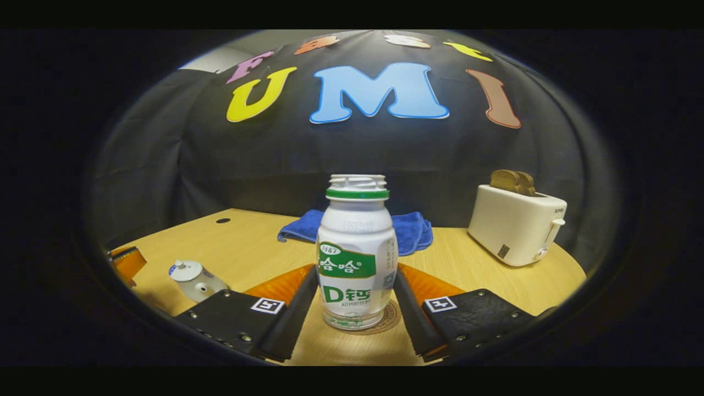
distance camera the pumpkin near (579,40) I can't tell, because I don't see any pumpkin.
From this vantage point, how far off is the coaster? 15.8 centimeters
